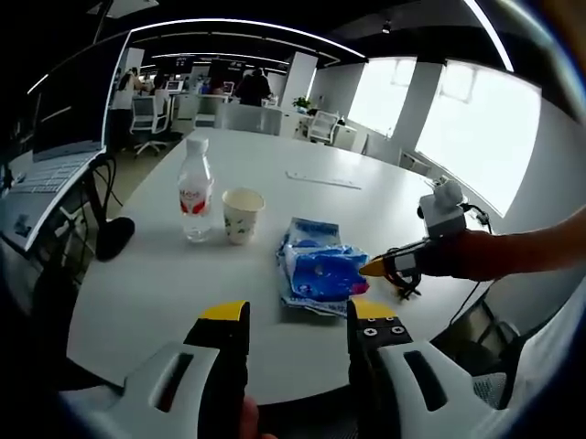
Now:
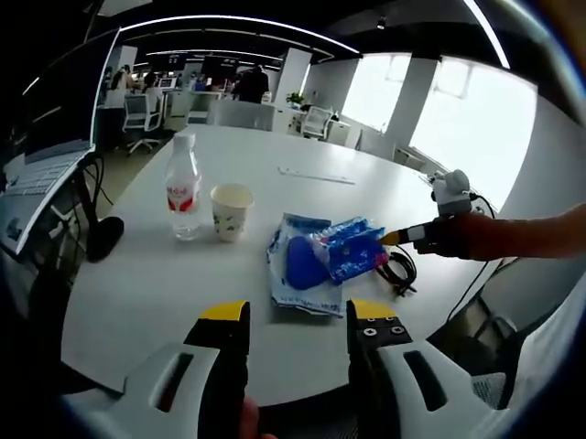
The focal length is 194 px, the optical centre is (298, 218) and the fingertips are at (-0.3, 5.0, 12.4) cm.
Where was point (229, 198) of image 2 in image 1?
[240, 202]
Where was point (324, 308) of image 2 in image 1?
[331, 309]
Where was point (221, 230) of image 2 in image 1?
[232, 233]
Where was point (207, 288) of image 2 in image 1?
[217, 289]
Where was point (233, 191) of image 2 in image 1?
[245, 195]
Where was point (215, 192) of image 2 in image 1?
[227, 196]
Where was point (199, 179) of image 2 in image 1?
[211, 183]
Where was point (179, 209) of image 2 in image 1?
[191, 212]
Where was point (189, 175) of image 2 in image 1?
[201, 178]
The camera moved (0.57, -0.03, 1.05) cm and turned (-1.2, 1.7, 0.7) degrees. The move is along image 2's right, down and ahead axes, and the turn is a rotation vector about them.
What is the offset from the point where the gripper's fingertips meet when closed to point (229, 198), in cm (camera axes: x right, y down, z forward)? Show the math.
In image 1: (240, 202)
Lens distortion: small
Without the rotation = (240, 202) rotated by (1.2, -1.7, -0.7) degrees = (233, 198)
Disparity in x = 233 - 229 = 4 px, too small to triangulate
Depth by eye ≈ 31.5 cm
Right of the camera ≈ -11.9 cm
Down from the camera ≈ -3.3 cm
Offset = (right, down, depth) - fingertips = (-11.9, -3.3, 31.5) - (-0.3, 5.0, 12.4) = (-11.6, -8.3, 19.1) cm
Is that point where the fingertips would close? no
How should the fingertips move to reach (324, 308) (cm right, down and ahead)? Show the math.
In image 1: (331, 309)
Lens distortion: small
Without the rotation = (331, 309) rotated by (1.2, -1.7, -0.7) degrees = (326, 303)
Disparity in y = 303 - 308 = -5 px, too small to triangulate
Depth by eye ≈ 24.7 cm
Right of the camera ≈ 3.5 cm
Down from the camera ≈ 12.5 cm
Offset = (right, down, depth) - fingertips = (3.5, 12.5, 24.7) - (-0.3, 5.0, 12.4) = (3.8, 7.5, 12.3) cm
Is that point where the fingertips would close? no
